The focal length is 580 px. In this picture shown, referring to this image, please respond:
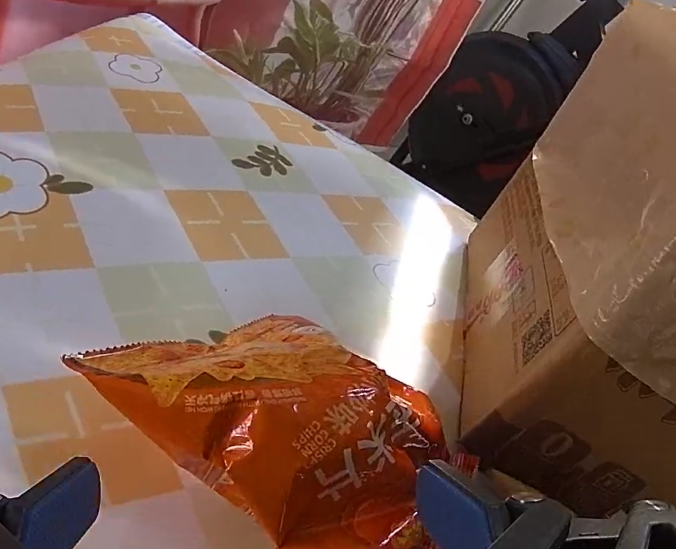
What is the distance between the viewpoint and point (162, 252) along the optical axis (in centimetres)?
26.9

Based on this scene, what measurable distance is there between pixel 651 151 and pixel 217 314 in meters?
0.209

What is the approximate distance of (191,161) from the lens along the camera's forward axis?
0.331 m

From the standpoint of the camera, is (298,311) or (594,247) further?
(298,311)

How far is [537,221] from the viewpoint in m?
0.314

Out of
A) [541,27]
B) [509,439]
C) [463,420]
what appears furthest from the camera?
[541,27]

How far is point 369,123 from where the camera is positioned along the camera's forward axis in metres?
1.076

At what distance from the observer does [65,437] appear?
0.604ft

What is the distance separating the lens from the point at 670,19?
23.1 cm

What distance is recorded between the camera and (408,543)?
0.534ft

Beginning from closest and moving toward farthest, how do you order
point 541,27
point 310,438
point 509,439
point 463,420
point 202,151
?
point 310,438, point 509,439, point 463,420, point 202,151, point 541,27

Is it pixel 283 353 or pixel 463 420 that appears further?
pixel 463 420

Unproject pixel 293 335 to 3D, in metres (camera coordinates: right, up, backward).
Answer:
(-0.016, -0.022, -0.209)

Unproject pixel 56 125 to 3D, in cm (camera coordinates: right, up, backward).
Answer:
(-15.8, 8.9, -29.8)

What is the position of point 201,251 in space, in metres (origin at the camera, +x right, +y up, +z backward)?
(-0.067, 0.012, -0.283)

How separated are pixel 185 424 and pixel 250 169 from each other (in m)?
0.229

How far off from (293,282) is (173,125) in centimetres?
13.7

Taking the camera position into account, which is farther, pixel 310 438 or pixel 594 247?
pixel 594 247

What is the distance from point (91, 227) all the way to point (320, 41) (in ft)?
2.324

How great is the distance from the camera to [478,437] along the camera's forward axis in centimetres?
25.9

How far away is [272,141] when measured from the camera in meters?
0.393

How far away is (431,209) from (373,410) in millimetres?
280

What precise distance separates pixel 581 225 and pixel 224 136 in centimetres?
23.0
